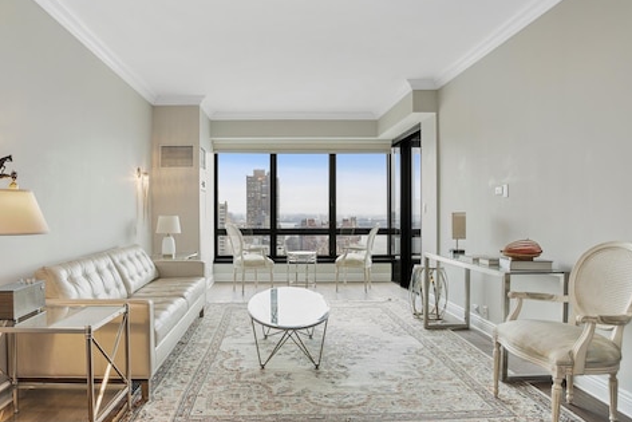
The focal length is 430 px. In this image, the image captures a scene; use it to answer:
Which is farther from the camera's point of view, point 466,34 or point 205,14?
point 466,34

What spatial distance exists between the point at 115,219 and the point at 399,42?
332 cm

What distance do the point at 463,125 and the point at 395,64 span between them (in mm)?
965

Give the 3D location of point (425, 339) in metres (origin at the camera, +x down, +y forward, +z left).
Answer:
(1.18, 4.02, -0.99)

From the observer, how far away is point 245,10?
3.34 meters

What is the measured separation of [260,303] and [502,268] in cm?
196

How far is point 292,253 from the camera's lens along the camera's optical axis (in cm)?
671

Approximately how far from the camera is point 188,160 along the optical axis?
19.0 ft

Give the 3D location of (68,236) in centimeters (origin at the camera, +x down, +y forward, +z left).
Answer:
(20, 327, 199)

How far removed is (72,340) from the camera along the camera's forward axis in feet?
7.89

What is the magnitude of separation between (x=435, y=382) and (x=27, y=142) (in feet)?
10.5

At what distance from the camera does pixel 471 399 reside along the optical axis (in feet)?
9.01

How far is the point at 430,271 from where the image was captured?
512 cm

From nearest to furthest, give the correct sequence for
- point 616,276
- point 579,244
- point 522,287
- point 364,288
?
point 616,276
point 579,244
point 522,287
point 364,288

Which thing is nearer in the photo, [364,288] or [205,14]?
[205,14]

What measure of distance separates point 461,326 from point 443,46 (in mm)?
2719

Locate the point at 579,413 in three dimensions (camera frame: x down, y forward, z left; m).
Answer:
(1.18, 2.63, -1.52)

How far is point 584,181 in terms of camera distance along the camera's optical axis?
3026mm

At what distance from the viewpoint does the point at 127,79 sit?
4.70 m

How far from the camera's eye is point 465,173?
4683 millimetres

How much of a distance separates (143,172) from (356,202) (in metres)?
3.71

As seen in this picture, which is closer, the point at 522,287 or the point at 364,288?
the point at 522,287

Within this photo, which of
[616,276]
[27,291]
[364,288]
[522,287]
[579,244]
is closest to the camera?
[27,291]
